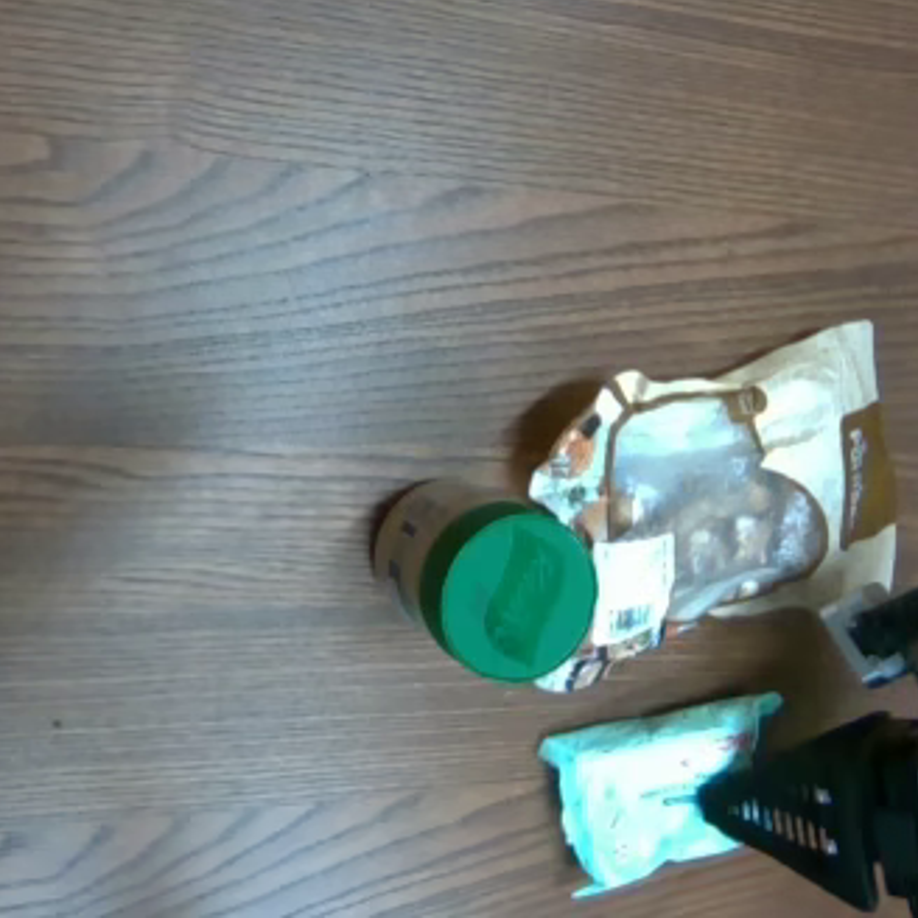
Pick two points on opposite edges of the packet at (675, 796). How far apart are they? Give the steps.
True span: about 7.2 cm
Edge pixels: (657, 714), (690, 861)
Span in pixels = sqrt((690 - 657)^2 + (861 - 714)^2) = 151 px
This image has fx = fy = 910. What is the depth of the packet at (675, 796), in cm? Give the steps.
Distance from the camera = focal length * true span / span in pixels = 910 * 7.2 / 151 = 43.4 cm
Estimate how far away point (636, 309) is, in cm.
44.0
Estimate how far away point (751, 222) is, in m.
0.456
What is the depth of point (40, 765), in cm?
37.5
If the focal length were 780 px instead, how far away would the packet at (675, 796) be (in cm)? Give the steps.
Distance from the camera = focal length * true span / span in pixels = 780 * 7.2 / 151 = 37.2 cm
